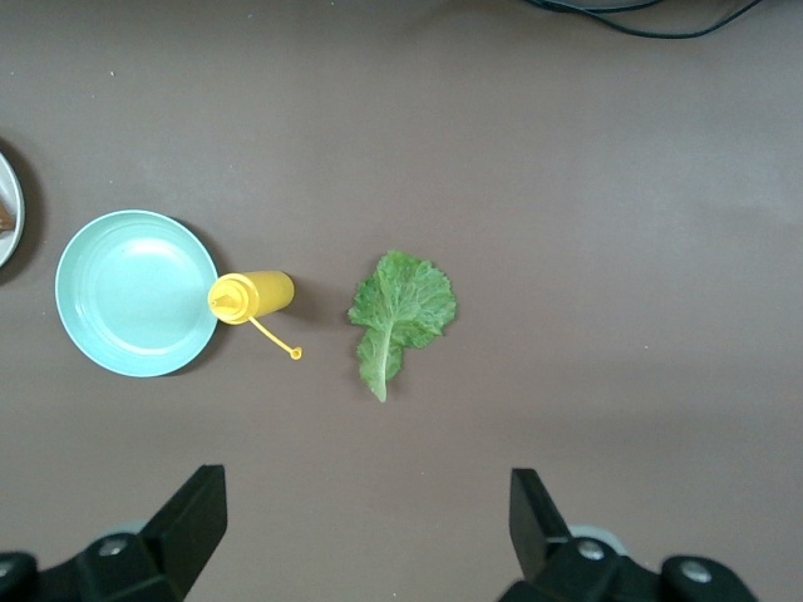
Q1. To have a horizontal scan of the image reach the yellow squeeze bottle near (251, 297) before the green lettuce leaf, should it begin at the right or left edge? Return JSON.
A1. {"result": "left"}

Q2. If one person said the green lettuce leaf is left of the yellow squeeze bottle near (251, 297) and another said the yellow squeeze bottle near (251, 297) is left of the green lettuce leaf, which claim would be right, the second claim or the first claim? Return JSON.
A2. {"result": "the second claim"}

